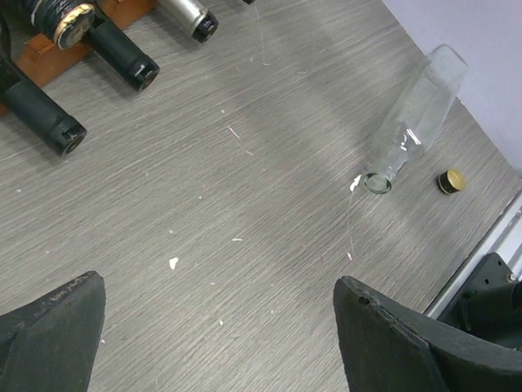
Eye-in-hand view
1. Tap the bottle at (406, 133) on its side farthest from the small cap at (206, 28). Does it scoot left or right as the camera sees it?
left
2. Turned upside down by a half turn, would the image show the bottle at (406, 133) in its left half?
yes
